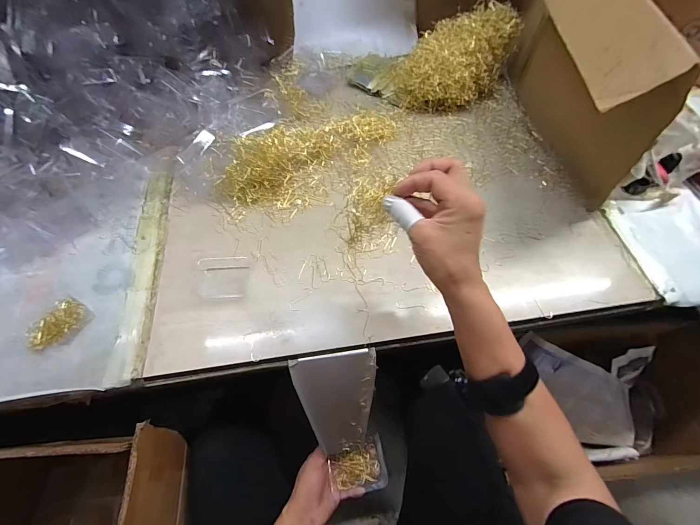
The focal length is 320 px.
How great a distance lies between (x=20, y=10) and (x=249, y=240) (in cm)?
43.5

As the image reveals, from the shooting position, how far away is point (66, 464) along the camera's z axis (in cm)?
60.4

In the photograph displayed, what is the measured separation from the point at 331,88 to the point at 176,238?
473mm

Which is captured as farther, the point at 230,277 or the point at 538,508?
the point at 230,277

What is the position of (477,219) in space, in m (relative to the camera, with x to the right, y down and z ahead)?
(0.109, -0.037, 0.278)

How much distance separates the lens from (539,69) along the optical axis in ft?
2.176

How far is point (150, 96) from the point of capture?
57.8 centimetres

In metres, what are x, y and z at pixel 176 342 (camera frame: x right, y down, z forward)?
(-0.234, 0.108, 0.438)

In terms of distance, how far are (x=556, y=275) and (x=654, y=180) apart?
0.289 meters

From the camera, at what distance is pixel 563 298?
1.546ft

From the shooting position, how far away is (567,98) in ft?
1.979

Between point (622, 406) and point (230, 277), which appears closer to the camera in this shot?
point (230, 277)

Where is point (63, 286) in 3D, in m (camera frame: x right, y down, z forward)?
(-0.412, 0.035, 0.468)

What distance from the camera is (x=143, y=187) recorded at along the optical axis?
576 mm

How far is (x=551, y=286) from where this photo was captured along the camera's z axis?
481 mm

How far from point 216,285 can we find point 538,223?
0.526 metres

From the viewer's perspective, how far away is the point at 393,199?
314mm

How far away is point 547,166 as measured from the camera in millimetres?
617

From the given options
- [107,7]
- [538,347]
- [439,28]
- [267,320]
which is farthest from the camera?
[538,347]

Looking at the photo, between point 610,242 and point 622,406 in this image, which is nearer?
point 610,242

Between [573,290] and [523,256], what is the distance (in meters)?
0.083

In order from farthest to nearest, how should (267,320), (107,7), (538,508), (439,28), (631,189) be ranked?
1. (439,28)
2. (631,189)
3. (107,7)
4. (267,320)
5. (538,508)

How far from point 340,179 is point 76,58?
0.447 m
